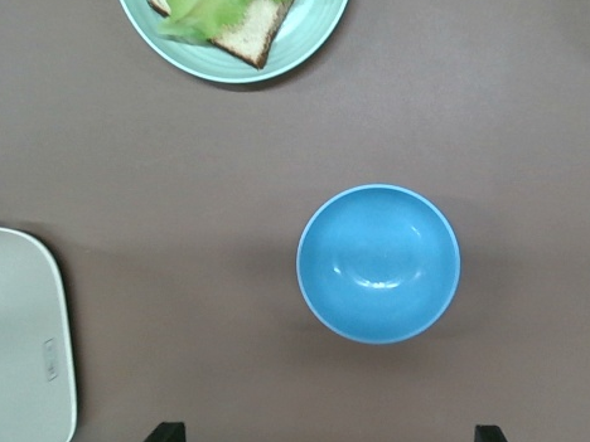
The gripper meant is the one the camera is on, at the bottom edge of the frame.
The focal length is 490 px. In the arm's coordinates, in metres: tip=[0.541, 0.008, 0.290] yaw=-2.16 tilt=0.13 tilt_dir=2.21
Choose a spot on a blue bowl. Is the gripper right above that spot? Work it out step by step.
Blue bowl: pixel (377, 251)
Spot straight below the gripper: (365, 252)
Error right in the picture ≈ 0.011 m
Error up in the picture ≈ 0.001 m
Picture right, in the arm's axes = (cos(yaw), sin(yaw)) = (cos(-2.16), sin(-2.16)) = (-0.556, -0.831)
Picture up, in the arm's axes = (-sin(yaw), cos(yaw)) = (0.831, -0.556)
Move = error right * picture right + error up * picture up = 0.011 * (-0.556, -0.831) + 0.001 * (0.831, -0.556) = (-0.005, -0.010) m
Goal = tip + move = (0.541, 0.008) + (-0.005, -0.010) = (0.536, -0.002) m
Distance to move = sqrt((-0.005)^2 + (-0.010)^2) = 0.011 m
Lined up (within 0.02 m)? 0.011 < 0.02, so yes
